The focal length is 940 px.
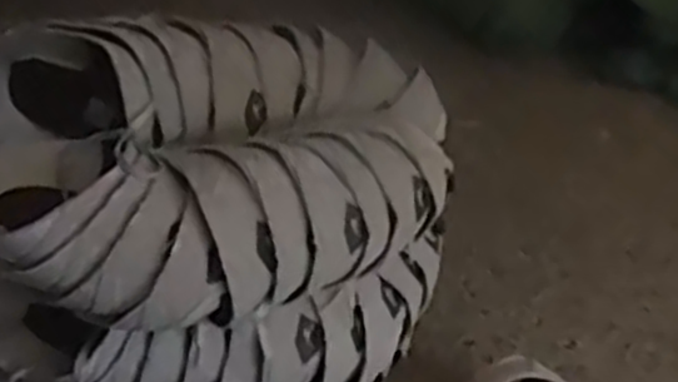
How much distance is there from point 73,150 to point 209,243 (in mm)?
183

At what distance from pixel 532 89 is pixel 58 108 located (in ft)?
3.33

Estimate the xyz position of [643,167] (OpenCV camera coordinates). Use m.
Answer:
(0.508, -0.040, 1.564)

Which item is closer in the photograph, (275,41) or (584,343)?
(275,41)

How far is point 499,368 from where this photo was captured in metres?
1.00

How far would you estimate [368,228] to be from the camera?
82.7 cm

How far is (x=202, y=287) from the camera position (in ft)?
2.55

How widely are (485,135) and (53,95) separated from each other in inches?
32.12

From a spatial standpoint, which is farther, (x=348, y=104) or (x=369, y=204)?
(x=348, y=104)

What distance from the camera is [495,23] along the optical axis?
1826 millimetres

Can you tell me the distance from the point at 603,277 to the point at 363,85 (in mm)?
534

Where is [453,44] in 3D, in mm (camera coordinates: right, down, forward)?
(223, -286, 1822)

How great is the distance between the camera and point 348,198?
2.664 feet

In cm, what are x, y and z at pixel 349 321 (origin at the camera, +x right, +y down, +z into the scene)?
(1.0, 12.2, 88.1)

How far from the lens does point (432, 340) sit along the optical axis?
3.840 feet

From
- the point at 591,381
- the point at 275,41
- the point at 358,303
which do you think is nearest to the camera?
the point at 358,303

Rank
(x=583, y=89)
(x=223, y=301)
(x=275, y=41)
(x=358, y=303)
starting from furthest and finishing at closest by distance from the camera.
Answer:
(x=583, y=89) > (x=275, y=41) > (x=358, y=303) > (x=223, y=301)

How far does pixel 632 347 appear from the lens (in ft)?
3.93

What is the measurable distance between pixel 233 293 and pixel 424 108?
318mm

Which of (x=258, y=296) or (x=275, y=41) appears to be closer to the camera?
(x=258, y=296)

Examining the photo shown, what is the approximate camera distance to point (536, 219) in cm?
139.2

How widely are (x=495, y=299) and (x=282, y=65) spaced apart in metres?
0.48

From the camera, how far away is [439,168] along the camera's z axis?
0.88 meters
